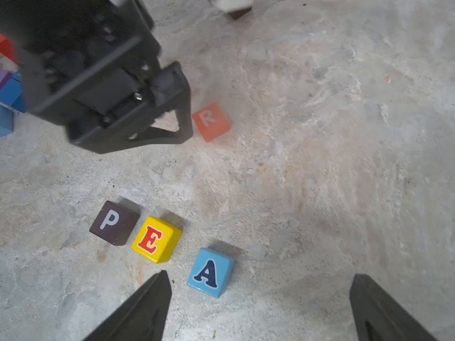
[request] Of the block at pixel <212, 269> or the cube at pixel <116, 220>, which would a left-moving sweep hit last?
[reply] the cube
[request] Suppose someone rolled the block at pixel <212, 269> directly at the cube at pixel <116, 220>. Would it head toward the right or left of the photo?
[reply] left
